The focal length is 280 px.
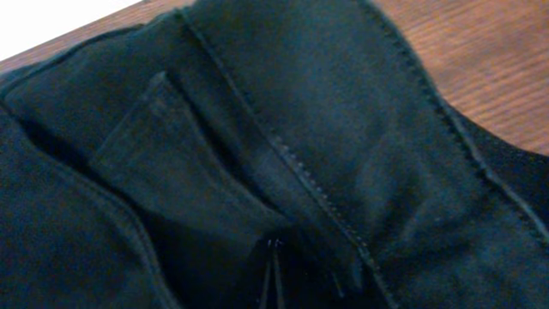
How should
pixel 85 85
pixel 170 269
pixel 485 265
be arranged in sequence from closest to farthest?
pixel 485 265, pixel 170 269, pixel 85 85

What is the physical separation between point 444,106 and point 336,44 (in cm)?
5.1

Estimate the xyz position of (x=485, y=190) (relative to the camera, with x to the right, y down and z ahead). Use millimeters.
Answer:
(78, 14, 100)

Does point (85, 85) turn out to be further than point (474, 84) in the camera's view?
Yes

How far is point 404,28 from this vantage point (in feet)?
0.396

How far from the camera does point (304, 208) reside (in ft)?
0.357

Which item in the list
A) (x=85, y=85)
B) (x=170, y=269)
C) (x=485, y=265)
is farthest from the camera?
(x=85, y=85)

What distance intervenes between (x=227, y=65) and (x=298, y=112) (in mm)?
40

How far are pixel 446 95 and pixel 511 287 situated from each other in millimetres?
72

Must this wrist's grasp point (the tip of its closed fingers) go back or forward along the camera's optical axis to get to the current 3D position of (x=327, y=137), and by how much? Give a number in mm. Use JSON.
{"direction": "forward", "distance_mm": 19}

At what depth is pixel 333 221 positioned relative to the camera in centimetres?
10.5

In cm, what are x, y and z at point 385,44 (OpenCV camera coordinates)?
(4.8, -4.7, 11.8)

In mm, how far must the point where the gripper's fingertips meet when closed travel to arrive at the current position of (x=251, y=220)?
22

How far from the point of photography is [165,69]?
13.4cm

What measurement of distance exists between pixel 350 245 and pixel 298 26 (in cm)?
9.4

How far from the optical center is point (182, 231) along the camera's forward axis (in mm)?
122

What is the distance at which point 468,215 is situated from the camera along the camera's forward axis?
0.101m

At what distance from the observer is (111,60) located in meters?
0.142

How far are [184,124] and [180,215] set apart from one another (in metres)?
0.041

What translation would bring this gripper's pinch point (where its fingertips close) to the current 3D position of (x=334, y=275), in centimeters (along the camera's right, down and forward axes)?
(2.2, 0.9, 0.4)

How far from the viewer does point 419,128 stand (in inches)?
4.31

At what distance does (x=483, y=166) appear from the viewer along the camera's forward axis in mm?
102

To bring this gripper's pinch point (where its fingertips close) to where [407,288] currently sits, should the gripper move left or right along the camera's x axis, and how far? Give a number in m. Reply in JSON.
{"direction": "right", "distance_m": 0.048}

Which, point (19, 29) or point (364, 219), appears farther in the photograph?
point (19, 29)

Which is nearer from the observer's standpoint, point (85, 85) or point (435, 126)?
point (435, 126)

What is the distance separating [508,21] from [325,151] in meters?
0.093

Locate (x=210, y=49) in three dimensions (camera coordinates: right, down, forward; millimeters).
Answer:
(-29, -48, 129)
